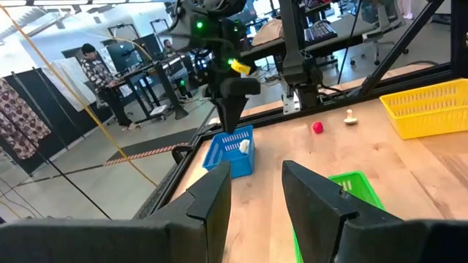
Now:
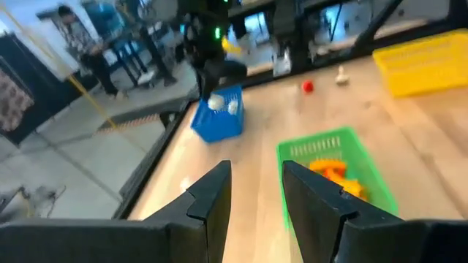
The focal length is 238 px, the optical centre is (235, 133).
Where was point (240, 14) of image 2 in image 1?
[250, 54]
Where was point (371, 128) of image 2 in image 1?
[382, 171]
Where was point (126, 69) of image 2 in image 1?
[140, 102]
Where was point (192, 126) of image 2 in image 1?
[204, 164]
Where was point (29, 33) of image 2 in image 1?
[54, 69]
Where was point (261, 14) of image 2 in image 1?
[270, 58]
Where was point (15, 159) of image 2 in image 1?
[26, 188]
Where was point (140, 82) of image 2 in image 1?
[152, 115]
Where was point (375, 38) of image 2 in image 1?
[382, 80]
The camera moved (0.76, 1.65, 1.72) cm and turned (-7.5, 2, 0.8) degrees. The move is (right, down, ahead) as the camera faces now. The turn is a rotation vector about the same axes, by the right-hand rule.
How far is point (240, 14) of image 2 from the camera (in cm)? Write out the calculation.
In image 1: (250, 54)
Lens distortion: small
Without the rotation = (250, 54) rotated by (7.5, -2, -0.8) degrees = (241, 18)
Shift in y = 18 - 14 = 4 px, too small to triangulate
Depth ≈ 116.1 cm
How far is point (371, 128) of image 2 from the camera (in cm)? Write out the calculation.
In image 1: (382, 171)
Lens distortion: small
Without the rotation = (382, 171) rotated by (7.5, -2, -0.8) degrees = (369, 137)
Shift in y = 137 - 128 = 9 px, too small to triangulate
Depth ≈ 40.6 cm
